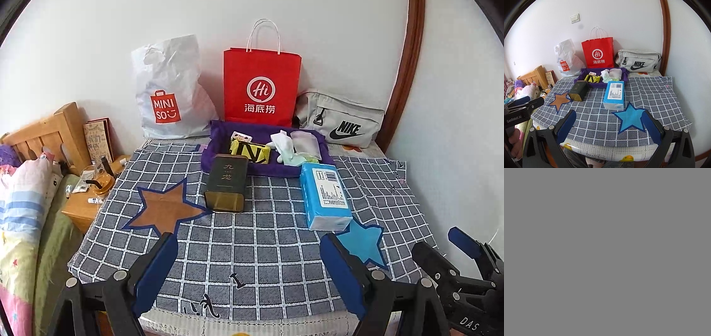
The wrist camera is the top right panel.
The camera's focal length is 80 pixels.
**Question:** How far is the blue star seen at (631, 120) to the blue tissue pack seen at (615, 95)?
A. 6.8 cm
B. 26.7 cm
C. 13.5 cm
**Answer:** C.

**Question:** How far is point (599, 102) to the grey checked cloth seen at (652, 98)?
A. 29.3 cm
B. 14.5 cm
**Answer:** A.

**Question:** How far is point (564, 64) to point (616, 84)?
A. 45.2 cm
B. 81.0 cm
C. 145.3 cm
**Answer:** A.

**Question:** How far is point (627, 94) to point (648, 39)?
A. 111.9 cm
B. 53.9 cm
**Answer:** B.

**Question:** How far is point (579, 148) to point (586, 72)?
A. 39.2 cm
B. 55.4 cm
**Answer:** B.

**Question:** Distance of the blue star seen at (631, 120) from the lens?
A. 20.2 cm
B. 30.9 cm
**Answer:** B.

